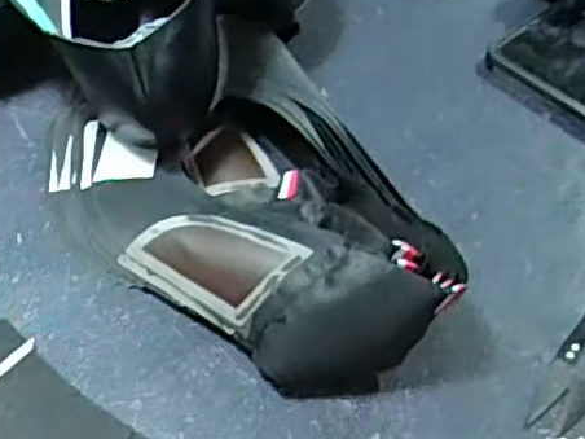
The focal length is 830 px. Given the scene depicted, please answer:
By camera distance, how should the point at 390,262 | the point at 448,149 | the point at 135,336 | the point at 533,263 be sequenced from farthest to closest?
the point at 448,149, the point at 533,263, the point at 135,336, the point at 390,262

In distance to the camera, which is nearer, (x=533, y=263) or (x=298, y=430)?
(x=298, y=430)

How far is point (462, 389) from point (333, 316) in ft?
0.235

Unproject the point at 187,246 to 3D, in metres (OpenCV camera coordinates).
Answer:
(-0.048, 0.012, 0.374)

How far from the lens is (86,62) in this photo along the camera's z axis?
1.279 feet

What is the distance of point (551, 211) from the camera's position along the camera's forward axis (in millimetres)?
443

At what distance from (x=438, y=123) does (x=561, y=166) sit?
0.225ft

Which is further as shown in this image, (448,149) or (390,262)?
(448,149)

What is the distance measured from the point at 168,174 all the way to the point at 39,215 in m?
0.071

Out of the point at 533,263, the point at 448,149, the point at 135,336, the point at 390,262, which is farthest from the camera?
the point at 448,149

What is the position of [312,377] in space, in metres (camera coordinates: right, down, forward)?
(0.008, 0.067, 0.360)

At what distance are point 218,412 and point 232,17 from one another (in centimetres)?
21.6

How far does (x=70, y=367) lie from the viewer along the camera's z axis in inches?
14.34

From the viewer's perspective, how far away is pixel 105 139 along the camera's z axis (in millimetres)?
437

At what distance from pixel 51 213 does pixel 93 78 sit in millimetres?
75

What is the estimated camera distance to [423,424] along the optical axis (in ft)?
1.182

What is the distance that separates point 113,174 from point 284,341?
13.4 centimetres

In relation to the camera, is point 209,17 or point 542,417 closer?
point 542,417

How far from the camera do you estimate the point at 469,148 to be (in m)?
0.465

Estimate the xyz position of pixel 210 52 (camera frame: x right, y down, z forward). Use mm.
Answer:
(-43, -87, 426)

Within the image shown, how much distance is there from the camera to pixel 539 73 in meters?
0.501

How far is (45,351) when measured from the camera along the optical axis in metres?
0.368

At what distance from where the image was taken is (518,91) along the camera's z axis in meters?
0.497
